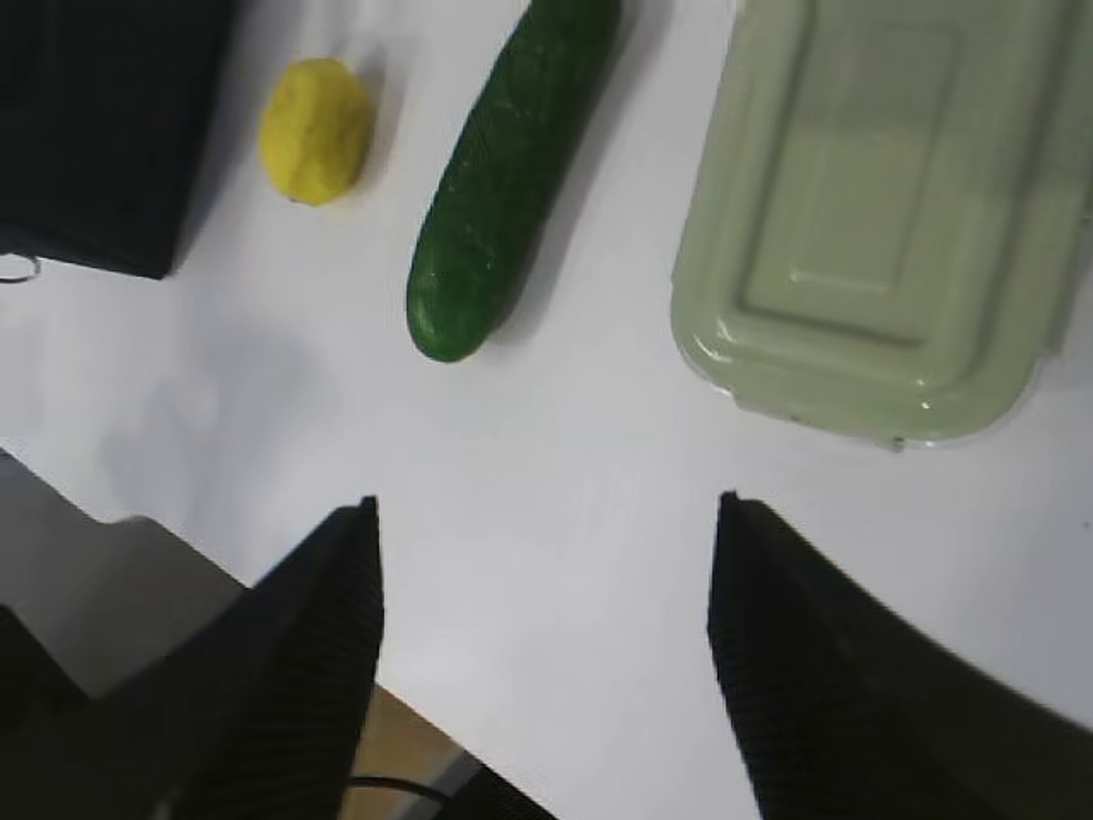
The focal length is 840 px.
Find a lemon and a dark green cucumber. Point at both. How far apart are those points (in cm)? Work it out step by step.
Lemon: at (316, 120), depth ≈ 39.4 cm
Dark green cucumber: at (521, 132), depth ≈ 32.9 cm
Offset across the image ≈ 10.1 cm
Depth offset = 39.4 − 32.9 = 6.5 cm
Total distance = √(offset across the image² + depth offset²) = √(10.1² + 6.5²) = 12.0 cm
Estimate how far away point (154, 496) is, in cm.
50.2
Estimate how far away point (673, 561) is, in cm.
31.6
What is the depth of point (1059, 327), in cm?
21.2
